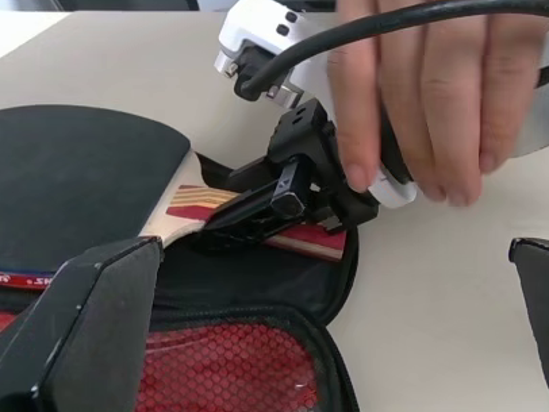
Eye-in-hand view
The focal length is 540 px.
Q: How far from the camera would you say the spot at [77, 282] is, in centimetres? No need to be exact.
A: 7
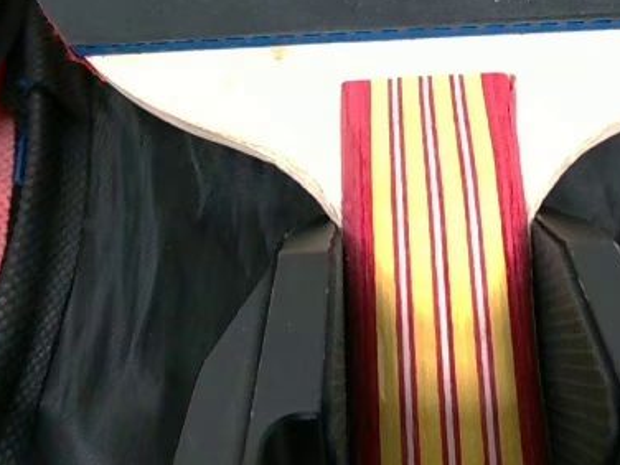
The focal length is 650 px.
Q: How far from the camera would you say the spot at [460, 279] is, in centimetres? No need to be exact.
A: 8
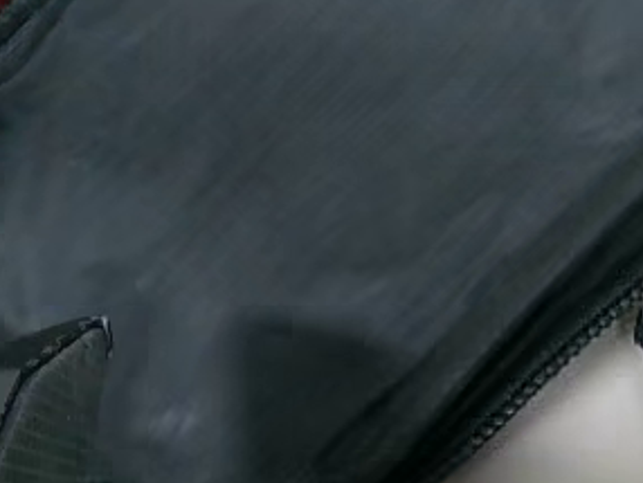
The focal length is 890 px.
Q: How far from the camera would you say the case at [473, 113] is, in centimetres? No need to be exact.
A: 12
